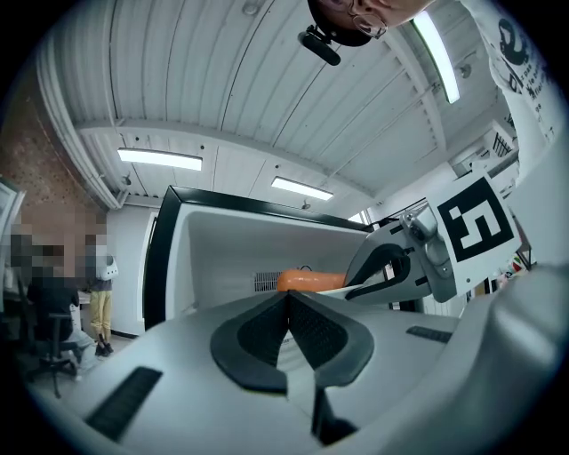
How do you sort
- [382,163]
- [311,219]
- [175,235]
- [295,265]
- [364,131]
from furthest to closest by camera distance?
[382,163], [364,131], [295,265], [311,219], [175,235]

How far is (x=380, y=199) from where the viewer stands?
125.61 inches

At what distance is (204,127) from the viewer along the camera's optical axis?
1.28 meters

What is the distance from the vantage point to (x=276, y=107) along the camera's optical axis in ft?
4.10

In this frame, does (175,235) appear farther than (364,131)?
No

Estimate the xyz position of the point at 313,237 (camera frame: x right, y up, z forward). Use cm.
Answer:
(5.2, -2.1, 24.7)

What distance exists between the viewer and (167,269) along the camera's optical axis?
0.10m

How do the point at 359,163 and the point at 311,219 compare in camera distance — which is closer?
the point at 311,219

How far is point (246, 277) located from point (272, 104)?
5.769 feet

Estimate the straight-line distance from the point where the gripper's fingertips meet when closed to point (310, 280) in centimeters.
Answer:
5.8

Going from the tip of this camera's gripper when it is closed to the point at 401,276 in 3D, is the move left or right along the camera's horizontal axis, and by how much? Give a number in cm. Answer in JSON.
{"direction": "right", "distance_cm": 11.9}

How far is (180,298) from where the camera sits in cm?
10.8

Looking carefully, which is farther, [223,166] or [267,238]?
[223,166]

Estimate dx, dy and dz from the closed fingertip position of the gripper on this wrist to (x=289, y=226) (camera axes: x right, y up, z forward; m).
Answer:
(-0.002, 0.054, 0.083)

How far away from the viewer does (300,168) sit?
1935 millimetres

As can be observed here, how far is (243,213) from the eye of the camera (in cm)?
15.9

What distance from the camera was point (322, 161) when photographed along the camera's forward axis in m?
2.08

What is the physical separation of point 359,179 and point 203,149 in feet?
9.57

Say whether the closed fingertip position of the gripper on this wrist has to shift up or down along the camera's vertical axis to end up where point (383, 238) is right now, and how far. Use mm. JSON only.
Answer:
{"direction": "up", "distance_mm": 39}

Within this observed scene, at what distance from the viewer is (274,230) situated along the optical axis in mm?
199

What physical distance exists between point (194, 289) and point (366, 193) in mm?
3418

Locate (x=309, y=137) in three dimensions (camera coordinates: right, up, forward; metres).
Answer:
(0.341, 1.253, 1.657)

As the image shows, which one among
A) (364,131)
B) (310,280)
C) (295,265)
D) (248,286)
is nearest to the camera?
(310,280)

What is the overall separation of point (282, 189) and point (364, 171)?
1.70 meters

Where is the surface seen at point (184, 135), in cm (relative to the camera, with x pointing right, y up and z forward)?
(-116.0, 105.3, 114.9)

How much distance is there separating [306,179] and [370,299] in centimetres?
254.5

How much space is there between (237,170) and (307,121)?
1.30m
